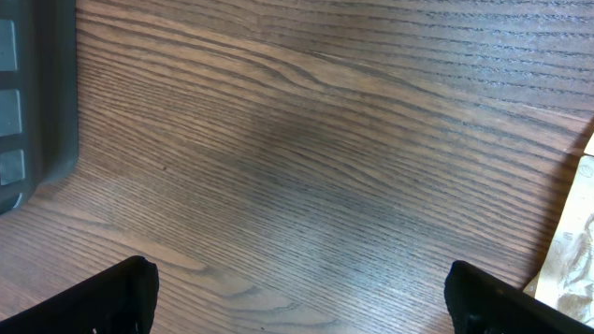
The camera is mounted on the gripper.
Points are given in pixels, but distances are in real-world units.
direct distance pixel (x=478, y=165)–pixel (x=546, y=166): 30 millimeters.
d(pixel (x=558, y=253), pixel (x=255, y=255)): 175 millimeters.
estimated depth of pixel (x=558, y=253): 155 millimeters.
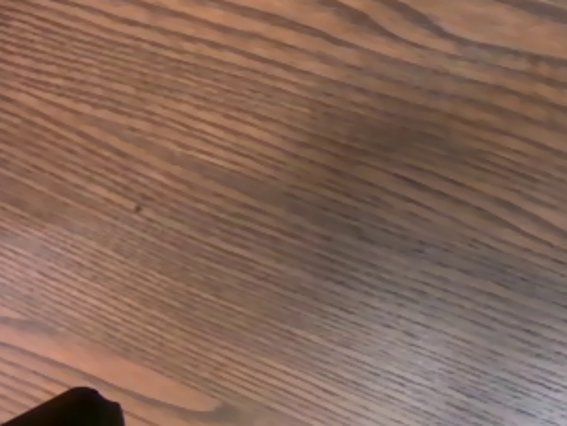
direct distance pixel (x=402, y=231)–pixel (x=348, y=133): 34 millimeters.
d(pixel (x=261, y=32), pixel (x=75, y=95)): 77 millimeters.
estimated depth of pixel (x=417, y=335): 191 millimeters.
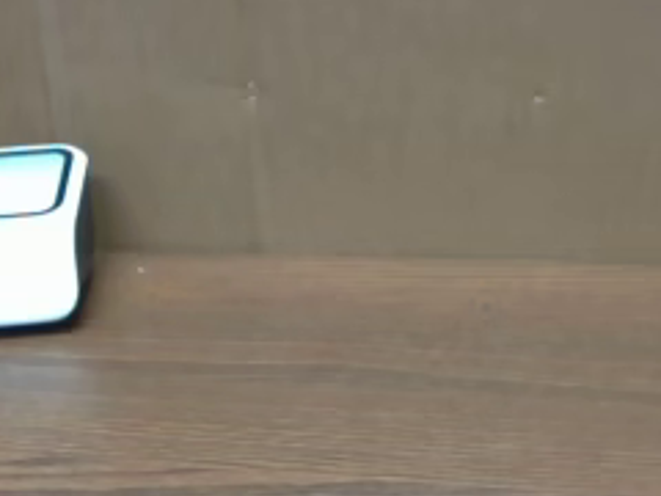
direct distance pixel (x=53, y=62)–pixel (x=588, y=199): 382 millimeters.
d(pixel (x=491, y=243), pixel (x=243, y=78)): 205 millimeters.
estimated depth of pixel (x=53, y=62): 632 millimeters.
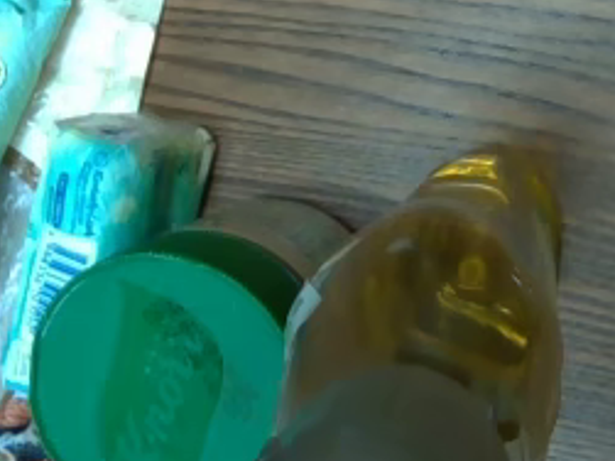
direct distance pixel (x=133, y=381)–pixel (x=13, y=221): 103 millimeters.
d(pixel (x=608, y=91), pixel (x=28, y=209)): 180 millimeters.
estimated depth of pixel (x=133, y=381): 180 millimeters.
